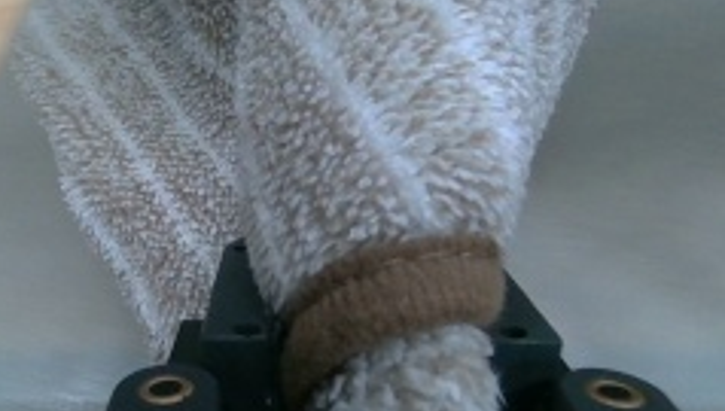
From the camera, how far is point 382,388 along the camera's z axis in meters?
0.071

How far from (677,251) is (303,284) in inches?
4.70

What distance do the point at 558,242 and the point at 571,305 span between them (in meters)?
0.018

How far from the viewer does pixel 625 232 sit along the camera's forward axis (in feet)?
0.557

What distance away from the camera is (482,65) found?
0.090 meters

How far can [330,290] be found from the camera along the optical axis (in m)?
0.078

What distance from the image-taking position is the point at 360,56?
9.0 centimetres

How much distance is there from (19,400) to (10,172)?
0.069 meters

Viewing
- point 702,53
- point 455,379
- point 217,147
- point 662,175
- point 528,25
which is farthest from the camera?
point 702,53

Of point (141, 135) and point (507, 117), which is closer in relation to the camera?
point (507, 117)

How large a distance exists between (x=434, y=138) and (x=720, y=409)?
10.0cm

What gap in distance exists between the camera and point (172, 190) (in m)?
0.119

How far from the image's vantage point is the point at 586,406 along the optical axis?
7.0cm

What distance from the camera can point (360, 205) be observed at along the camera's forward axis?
0.265ft

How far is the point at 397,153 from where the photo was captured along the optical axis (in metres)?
0.083

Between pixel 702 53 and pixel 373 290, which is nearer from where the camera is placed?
pixel 373 290

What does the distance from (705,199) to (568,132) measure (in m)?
0.038

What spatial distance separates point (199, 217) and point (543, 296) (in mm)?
83

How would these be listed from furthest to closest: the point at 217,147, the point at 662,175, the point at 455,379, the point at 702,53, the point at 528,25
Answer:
1. the point at 702,53
2. the point at 662,175
3. the point at 217,147
4. the point at 528,25
5. the point at 455,379

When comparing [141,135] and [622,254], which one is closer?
[141,135]

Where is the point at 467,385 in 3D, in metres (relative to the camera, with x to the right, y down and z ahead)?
(0.011, 0.019, 0.071)

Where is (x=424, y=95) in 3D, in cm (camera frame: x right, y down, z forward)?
(0.8, -1.4, 8.7)

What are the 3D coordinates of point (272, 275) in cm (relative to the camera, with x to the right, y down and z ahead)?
(-1.2, 0.9, 8.5)
